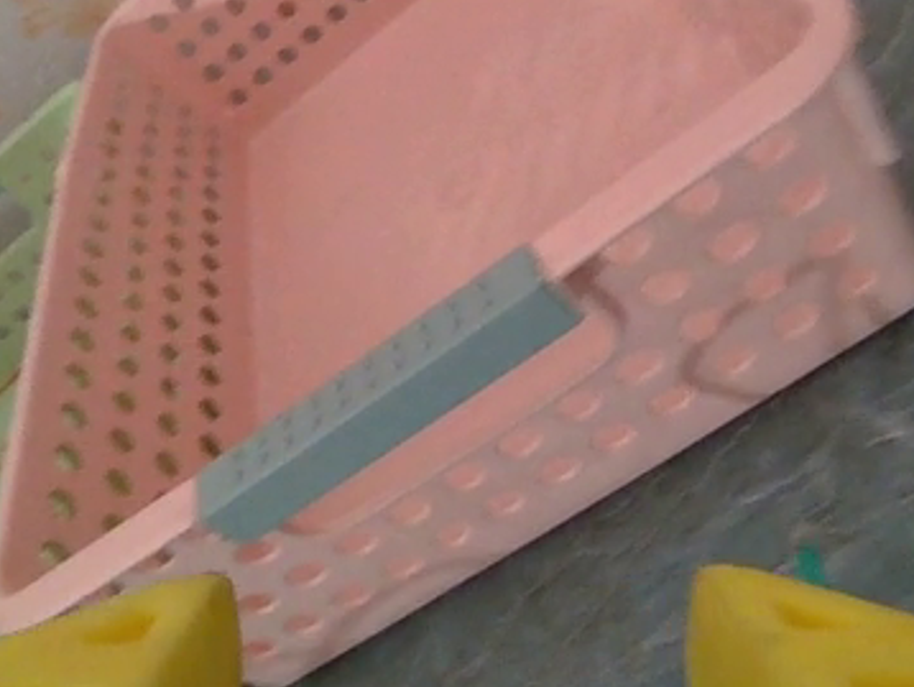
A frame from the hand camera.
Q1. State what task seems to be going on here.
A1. The gripper seems to be near a basket, perhaps to grasp its handle or to work with it, but the exact task isn't clear.

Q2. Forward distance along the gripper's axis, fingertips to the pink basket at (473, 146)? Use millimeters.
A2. Moving straight along its axis, the tool tip reaches the level of the pink basket at (473, 146) after 252 millimeters.

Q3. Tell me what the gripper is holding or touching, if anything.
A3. The gripper's fingers are wide apart with nothing held between them, and it isn't clear whether the left one is touching anything.

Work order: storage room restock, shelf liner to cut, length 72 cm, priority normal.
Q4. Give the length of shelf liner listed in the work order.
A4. The work order lists a shelf liner length of 72 cm.

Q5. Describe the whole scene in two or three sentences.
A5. A pink plastic basket with rows of holes and a grey-blue handle grip sits on a dark, grey-green marbled surface. Parts of a pale green object with holes show at the left edge, and a small teal mark or piece is at the lower right. Two yellow gripper fingers reach in from the bottom corners.

